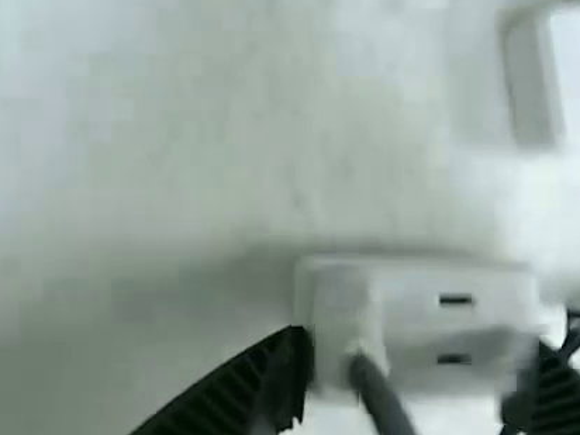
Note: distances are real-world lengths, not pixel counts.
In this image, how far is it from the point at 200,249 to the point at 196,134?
2.6 centimetres

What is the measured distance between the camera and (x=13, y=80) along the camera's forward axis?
0.479 feet

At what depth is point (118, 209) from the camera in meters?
0.146

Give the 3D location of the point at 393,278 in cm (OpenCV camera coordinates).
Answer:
(2.1, 1.3, 13.1)

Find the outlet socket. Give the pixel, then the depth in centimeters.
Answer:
(428, 328), 13.0 centimeters

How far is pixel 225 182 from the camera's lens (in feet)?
0.482

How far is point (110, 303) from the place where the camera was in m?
0.146

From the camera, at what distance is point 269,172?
0.483ft

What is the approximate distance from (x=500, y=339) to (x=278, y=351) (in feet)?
0.153

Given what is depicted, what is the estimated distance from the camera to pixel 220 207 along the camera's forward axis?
0.147m

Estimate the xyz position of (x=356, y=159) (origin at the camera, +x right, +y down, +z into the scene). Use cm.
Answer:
(1.5, -1.3, 14.8)

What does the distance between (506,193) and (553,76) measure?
2.8 cm

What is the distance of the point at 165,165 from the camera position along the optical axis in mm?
147

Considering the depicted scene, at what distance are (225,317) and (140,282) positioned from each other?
0.021 m

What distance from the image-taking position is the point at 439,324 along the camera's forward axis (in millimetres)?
130
